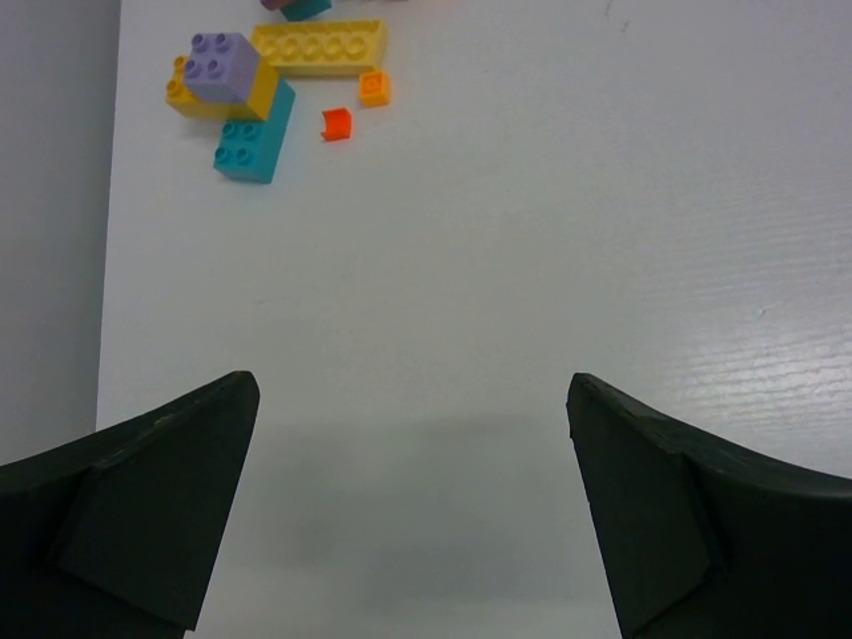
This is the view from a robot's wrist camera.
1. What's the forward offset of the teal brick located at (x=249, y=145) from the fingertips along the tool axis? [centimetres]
around 20.2 centimetres
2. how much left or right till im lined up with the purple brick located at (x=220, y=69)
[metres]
0.107 metres left
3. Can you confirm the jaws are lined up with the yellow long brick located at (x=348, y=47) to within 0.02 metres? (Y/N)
N
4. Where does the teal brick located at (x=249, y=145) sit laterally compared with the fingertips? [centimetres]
10.3 centimetres left
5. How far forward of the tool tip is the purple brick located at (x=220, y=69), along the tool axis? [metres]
around 0.200 metres
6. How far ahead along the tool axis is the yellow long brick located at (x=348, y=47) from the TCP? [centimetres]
around 25.0 centimetres
